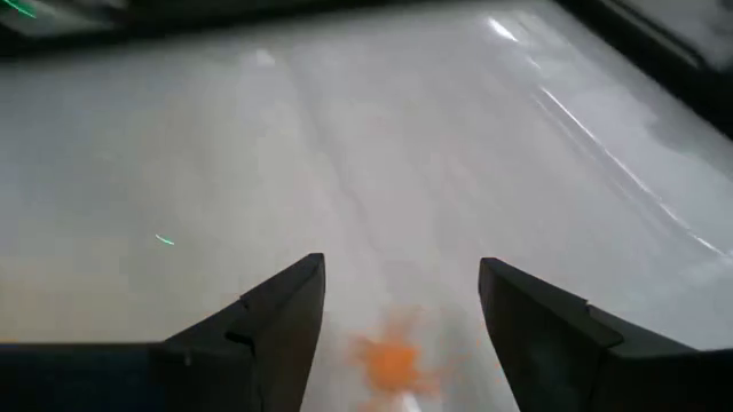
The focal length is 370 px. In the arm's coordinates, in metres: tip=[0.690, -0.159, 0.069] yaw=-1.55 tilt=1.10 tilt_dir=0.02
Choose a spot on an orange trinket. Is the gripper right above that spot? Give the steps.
Orange trinket: at (393, 362)
Spot straight below the gripper: (404, 310)
Gap right in the image ≈ -0.004 m
Gap up in the image ≈ -0.017 m
Image right, in the arm's axes = (cos(yaw), sin(yaw)) = (cos(-1.55), sin(-1.55)) = (0.021, -1.000)
Image up, in the arm's axes = (-sin(yaw), cos(yaw)) = (1.000, 0.021)
Move = gap right * image right + gap up * image up = -0.004 * (0.021, -1.000) + (-0.017) * (1.000, 0.021) = (-0.017, 0.004) m
Goal = tip + move = (0.690, -0.159) + (-0.017, 0.004) = (0.673, -0.155) m
Length of the move = sqrt((-0.017)^2 + 0.004^2) = 0.017 m
Lined up (within 0.02 m)? 0.017 < 0.02, so yes
